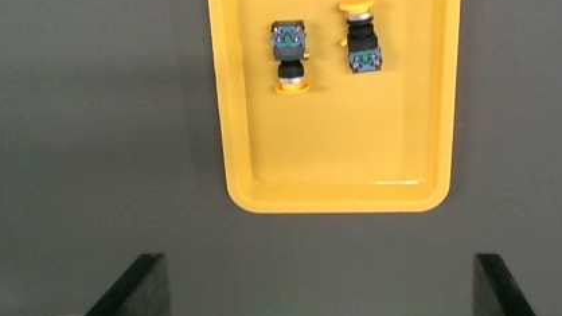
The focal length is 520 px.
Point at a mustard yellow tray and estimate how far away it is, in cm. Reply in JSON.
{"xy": [358, 141], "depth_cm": 63.5}
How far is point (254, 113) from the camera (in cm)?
62.3
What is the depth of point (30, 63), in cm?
60.7
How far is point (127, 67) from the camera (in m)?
0.608
